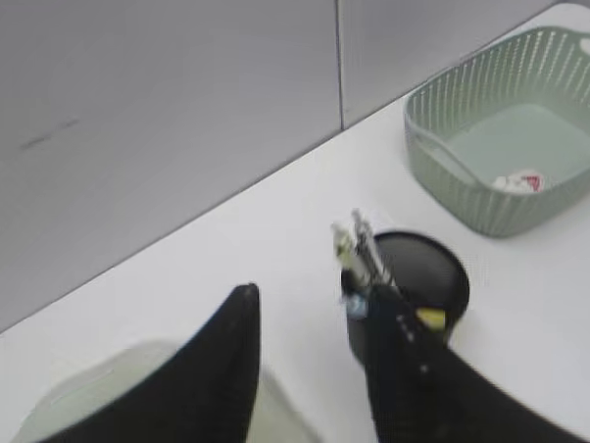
Distance the end effector must still advance to draw even with the waste paper at pixel (517,180)? Tell me briefly.
Answer: 31.7 cm forward.
Please say distance from gripper finger tip until the pen holder at pixel (420,275). Tell me briefly.
Answer: Around 22.9 cm, I'd say.
How far is the waste paper at pixel (517,180) laterally from where the fingertips are? Answer in a sentence.
Answer: My estimate is 19.2 cm right.
